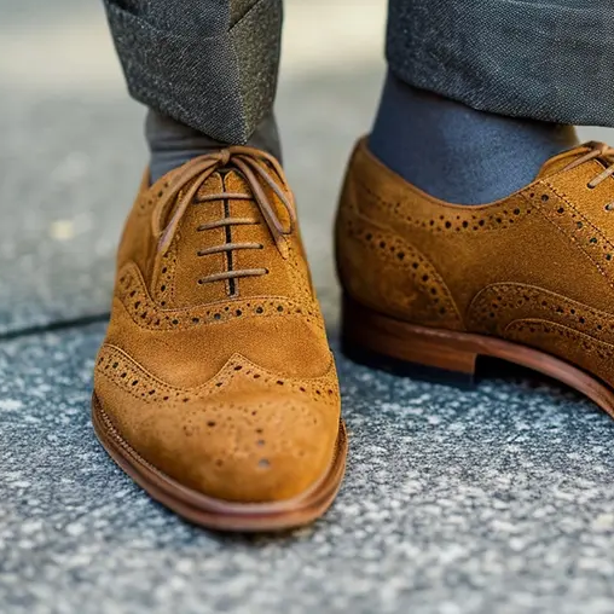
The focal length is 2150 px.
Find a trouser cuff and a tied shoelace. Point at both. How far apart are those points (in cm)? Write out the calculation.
Trouser cuff: pixel (522, 52), depth ~ 95.2 cm
Tied shoelace: pixel (258, 193), depth ~ 94.5 cm
Difference in the image plane ~ 13.2 cm
Depth difference = 95.2 - 94.5 = 0.7 cm
Total distance = sqrt(difference in the image plane**2 + depth difference**2) = sqrt(13.2**2 + 0.7**2) = 13.2 cm
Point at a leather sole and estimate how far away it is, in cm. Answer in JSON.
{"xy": [471, 347], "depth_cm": 99.3}
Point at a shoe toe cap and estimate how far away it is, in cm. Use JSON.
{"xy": [233, 436], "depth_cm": 84.8}
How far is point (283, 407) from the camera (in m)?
0.864
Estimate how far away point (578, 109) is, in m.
0.959
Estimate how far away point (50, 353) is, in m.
1.049
